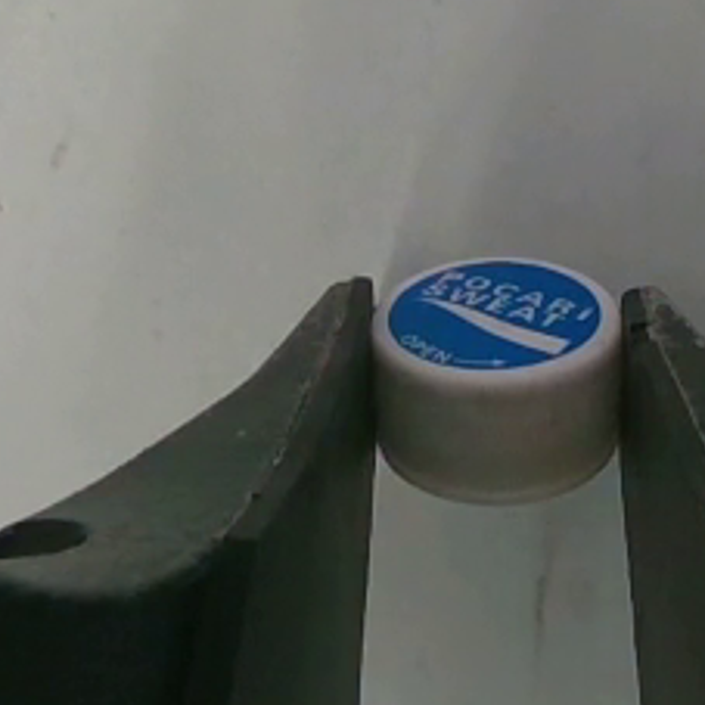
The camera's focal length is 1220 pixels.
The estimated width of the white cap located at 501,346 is 1.0in.
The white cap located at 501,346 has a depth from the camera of 5.0in.
